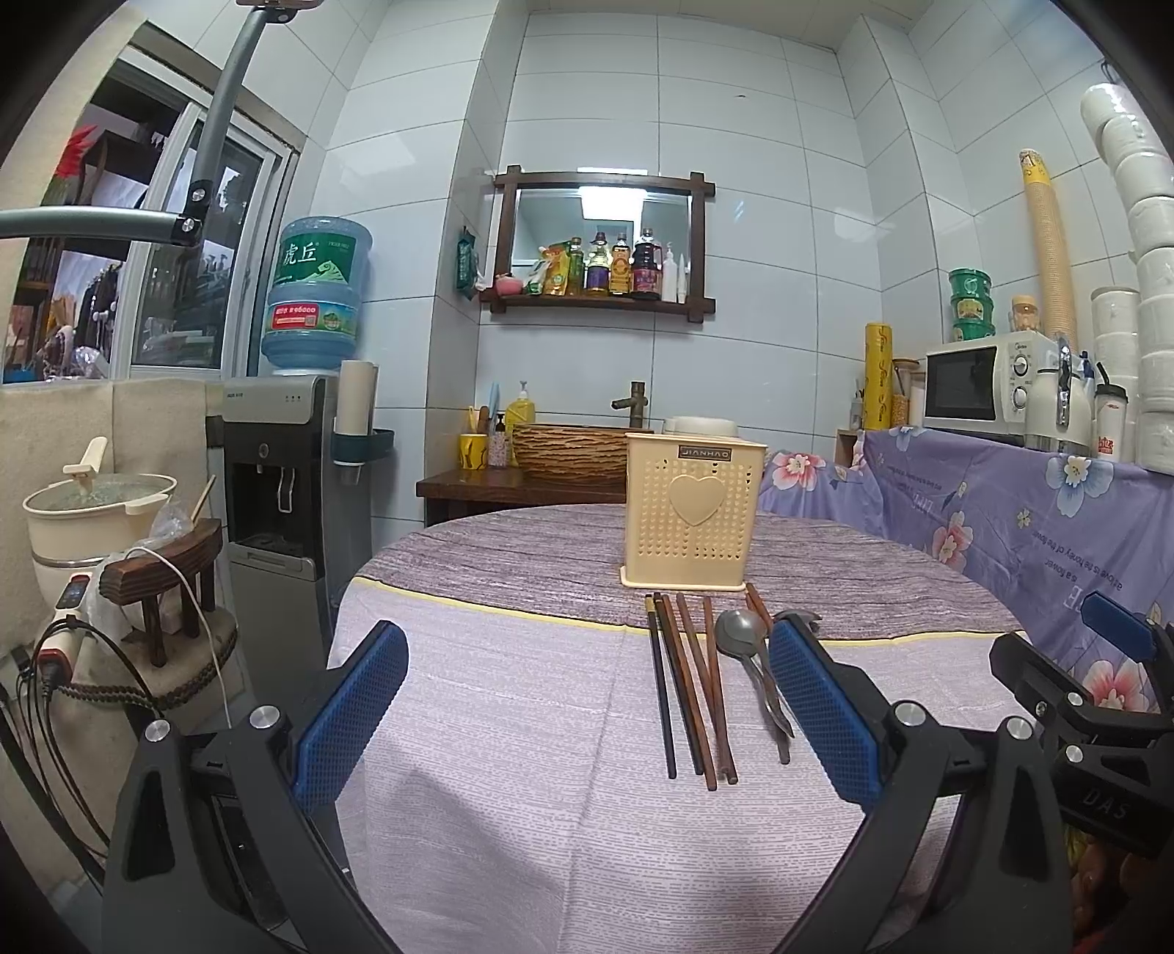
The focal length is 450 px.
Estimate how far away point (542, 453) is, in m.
1.09
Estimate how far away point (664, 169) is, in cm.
131.8
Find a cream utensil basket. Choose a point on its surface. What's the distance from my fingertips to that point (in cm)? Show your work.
Where the fingertips would meet: at (587, 609), depth ≈ 13.1 cm
Cream utensil basket: at (690, 488), depth ≈ 43.2 cm
Forward = object depth - fingertip depth = 43.2 - 13.1 = 30.1 cm
Right of the fingertips ≈ 10.0 cm
Down from the fingertips ≈ -3.9 cm
Straight-line distance = √(forward² + right² + down²) = √(30.1² + 10.0² + (-3.9)²) = 32.0 cm
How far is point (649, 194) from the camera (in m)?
1.34
